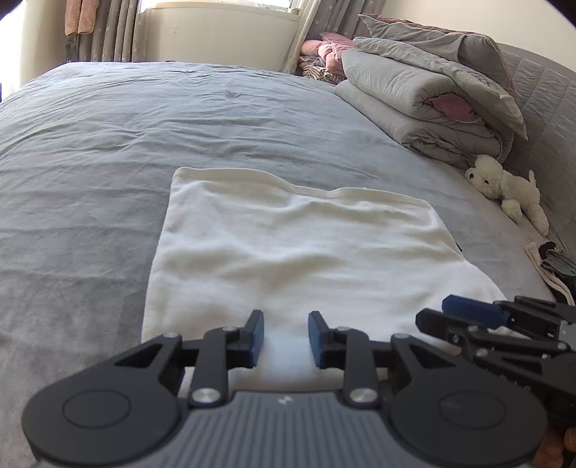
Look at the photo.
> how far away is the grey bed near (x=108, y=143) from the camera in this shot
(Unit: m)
0.305 m
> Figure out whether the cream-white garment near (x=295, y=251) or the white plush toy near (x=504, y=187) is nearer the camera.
the cream-white garment
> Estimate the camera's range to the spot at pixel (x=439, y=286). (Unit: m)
0.233 m
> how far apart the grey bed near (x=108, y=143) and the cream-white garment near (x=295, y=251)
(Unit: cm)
31.9 cm
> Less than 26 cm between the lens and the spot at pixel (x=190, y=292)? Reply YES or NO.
YES
